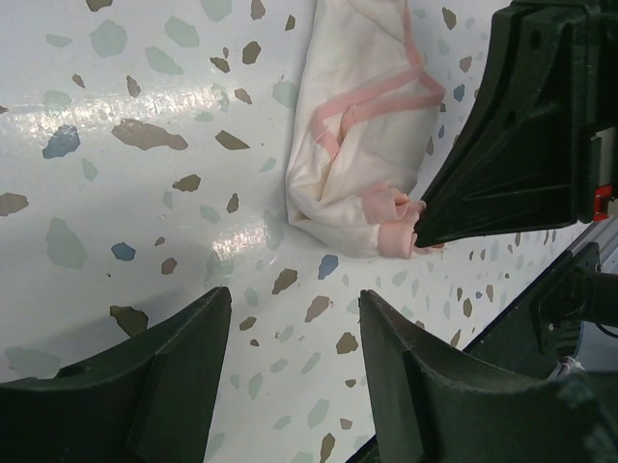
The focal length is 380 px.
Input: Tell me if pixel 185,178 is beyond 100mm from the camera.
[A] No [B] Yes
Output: [B]
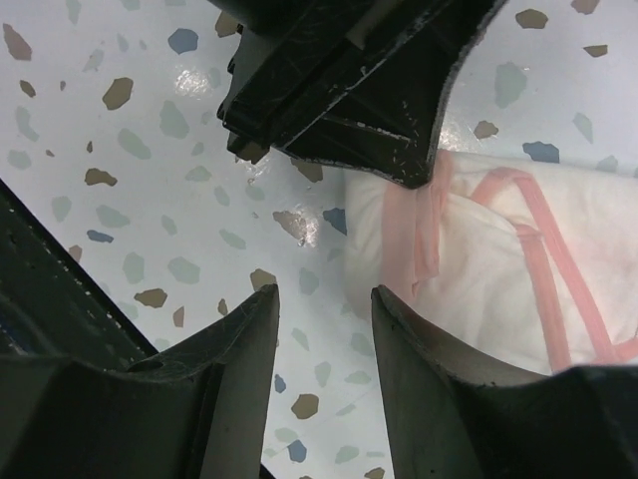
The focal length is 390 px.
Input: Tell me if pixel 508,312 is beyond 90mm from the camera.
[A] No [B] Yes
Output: [B]
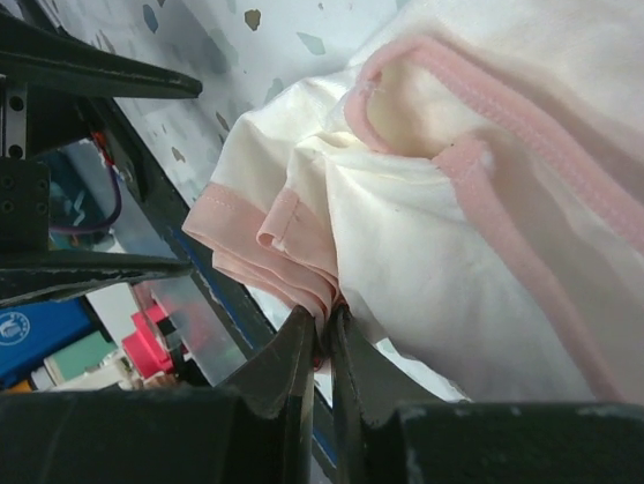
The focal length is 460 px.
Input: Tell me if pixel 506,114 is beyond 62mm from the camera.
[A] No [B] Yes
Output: [B]
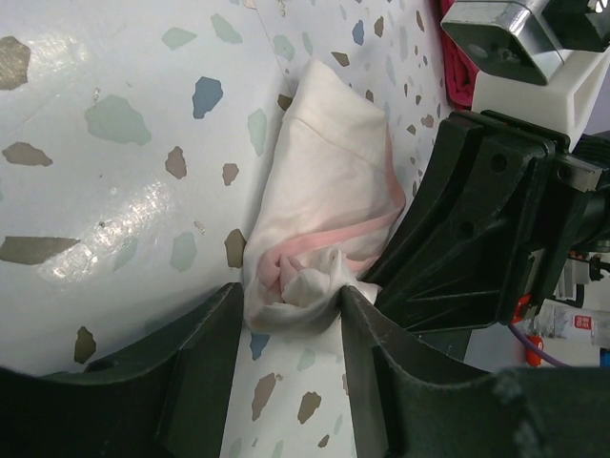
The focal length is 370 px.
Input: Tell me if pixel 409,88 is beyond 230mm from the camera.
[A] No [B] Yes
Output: [B]
